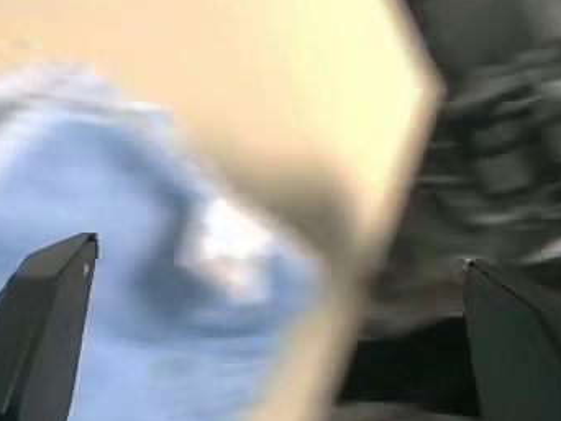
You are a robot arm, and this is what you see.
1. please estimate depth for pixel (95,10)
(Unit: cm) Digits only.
25.7
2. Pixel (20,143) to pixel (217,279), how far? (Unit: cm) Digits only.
9.1
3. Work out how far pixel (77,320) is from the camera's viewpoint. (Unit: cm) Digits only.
11.7
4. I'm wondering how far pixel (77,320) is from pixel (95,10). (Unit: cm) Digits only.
17.7
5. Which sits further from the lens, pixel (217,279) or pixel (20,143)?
pixel (217,279)
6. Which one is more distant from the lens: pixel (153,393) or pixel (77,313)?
pixel (153,393)
